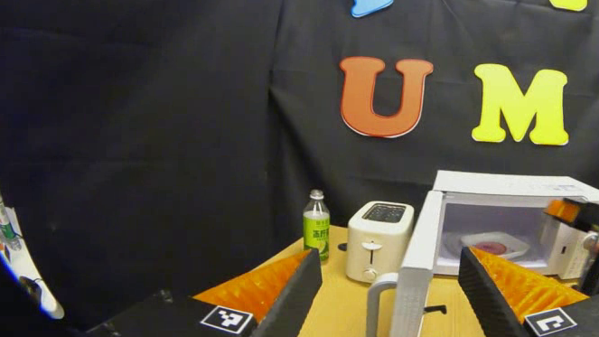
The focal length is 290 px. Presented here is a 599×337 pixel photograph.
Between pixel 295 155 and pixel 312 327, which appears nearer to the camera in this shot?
pixel 312 327

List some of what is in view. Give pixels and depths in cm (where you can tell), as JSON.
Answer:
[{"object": "green-labelled bottle", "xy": [316, 225], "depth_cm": 63.2}, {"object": "plate", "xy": [492, 246]}, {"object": "white toaster", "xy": [379, 228], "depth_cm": 53.7}, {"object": "white microwave", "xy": [521, 194], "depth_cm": 42.5}]

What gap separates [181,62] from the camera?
2.449 ft

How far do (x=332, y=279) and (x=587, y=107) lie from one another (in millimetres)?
973

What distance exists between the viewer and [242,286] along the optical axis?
0.120m

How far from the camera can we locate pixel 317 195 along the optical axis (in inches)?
24.98

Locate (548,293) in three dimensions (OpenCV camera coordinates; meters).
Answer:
(0.089, 0.064, 0.073)

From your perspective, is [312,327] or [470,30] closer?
[312,327]

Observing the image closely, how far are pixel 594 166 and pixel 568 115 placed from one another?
0.225m

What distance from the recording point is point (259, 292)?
117mm

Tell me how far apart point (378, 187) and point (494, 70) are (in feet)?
1.913

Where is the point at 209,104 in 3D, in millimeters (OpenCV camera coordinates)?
(-285, -202, 834)

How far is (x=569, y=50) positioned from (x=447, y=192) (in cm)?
77.9

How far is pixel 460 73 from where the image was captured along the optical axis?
760 mm

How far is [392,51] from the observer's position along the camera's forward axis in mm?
845

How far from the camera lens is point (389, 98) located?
0.862 meters

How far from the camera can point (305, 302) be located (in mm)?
130

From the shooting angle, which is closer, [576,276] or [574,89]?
[576,276]
